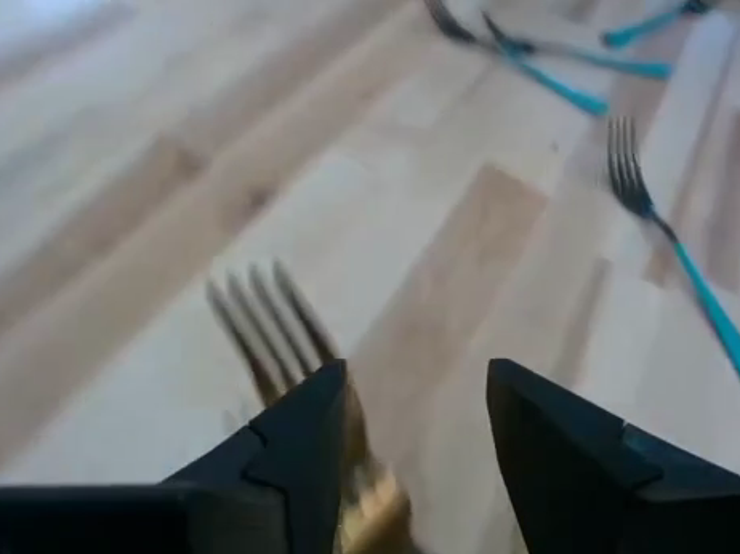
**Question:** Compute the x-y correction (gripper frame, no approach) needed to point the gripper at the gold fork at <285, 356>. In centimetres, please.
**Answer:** 5.2 to the left; 5.9 down

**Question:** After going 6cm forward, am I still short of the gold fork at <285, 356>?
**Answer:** yes

